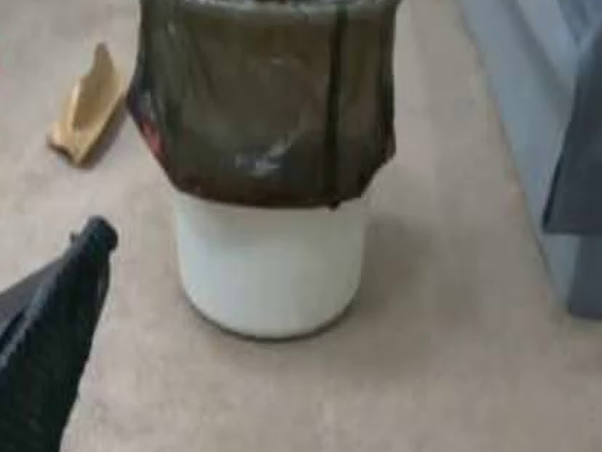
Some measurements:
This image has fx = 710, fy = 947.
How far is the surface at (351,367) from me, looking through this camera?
It's roughly 65.1 cm from the lens.
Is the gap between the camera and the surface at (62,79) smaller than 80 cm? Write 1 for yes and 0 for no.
0
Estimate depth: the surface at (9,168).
Looks like 94.2 cm.
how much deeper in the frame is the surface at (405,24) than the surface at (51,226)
Depth difference is 62.4 cm.
